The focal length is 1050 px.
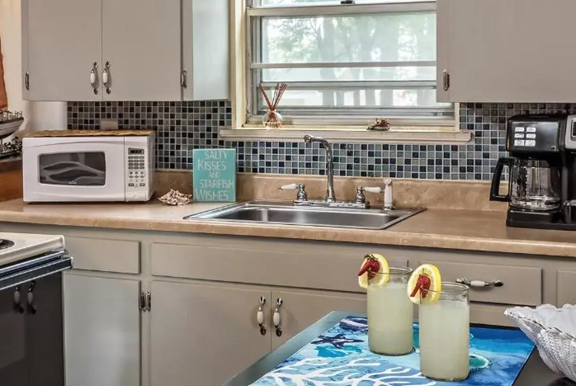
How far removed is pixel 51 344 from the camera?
295cm

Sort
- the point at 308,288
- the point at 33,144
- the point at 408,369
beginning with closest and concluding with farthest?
the point at 408,369
the point at 308,288
the point at 33,144

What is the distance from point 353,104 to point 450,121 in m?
0.39

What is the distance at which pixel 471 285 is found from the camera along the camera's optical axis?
3134 millimetres

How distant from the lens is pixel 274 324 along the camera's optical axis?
3351mm

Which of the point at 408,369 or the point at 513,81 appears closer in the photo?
the point at 408,369

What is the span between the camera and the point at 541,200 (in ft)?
10.9

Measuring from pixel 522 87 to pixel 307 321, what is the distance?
99 centimetres

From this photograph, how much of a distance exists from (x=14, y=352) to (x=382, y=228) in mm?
1193

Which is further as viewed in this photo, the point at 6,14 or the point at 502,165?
the point at 6,14

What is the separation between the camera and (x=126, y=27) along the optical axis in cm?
388

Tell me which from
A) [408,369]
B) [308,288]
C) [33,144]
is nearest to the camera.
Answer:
[408,369]

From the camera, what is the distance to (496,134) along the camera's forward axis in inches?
147

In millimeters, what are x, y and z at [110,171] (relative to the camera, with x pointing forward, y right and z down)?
(3877, -660, -78)

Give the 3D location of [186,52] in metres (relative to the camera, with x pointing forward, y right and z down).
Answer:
(3.81, -0.37, -0.51)

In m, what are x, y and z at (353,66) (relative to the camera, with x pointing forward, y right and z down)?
(4.04, 0.24, -0.48)

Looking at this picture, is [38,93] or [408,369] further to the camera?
[38,93]

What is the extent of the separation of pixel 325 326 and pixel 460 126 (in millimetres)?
1806

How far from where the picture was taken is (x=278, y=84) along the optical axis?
13.6ft

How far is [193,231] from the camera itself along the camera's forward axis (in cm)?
344

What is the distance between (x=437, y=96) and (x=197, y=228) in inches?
35.0

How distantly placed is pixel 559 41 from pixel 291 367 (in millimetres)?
1861

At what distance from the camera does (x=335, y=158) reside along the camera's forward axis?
3.98 metres
